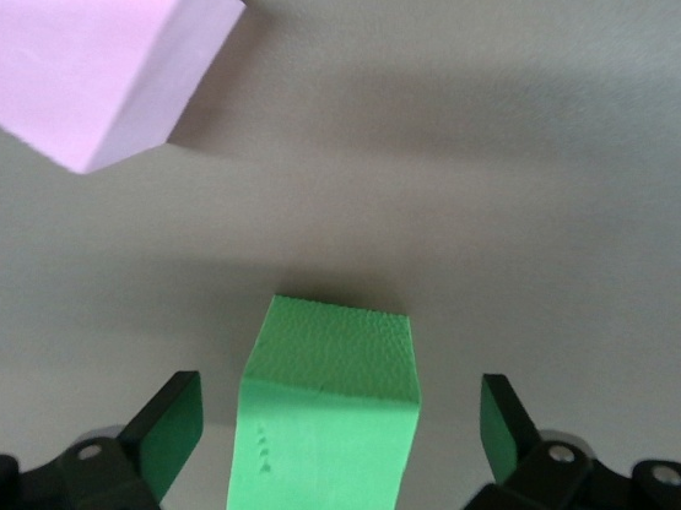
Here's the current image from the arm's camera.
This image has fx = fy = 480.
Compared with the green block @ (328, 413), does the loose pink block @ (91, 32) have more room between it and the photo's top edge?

No

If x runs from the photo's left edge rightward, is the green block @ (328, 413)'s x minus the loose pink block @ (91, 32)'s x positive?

Yes

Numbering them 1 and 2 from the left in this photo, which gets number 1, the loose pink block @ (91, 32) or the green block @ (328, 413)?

The loose pink block

